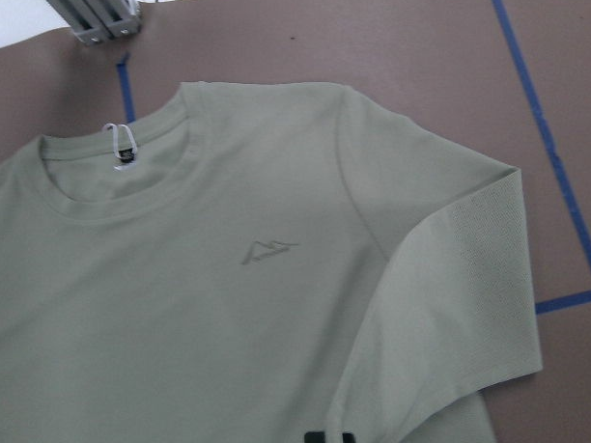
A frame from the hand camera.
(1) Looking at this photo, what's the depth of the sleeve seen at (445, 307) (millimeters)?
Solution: 408 mm, roughly.
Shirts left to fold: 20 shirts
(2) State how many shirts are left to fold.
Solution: 20 shirts
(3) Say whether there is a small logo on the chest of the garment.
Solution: Yes, there is a small logo on the chest.
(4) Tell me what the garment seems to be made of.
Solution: It seems to be made of soft knitted fabric.
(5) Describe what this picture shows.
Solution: A grey-green crew-neck shirt lies spread out on a brown surface marked with blue lines, with one sleeve folded down.
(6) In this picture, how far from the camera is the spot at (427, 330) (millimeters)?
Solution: Around 400 mm.
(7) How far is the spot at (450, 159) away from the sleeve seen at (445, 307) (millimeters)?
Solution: They're about 142 mm apart.
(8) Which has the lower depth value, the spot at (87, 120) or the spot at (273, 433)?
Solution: The nearer one is the spot at (273, 433).
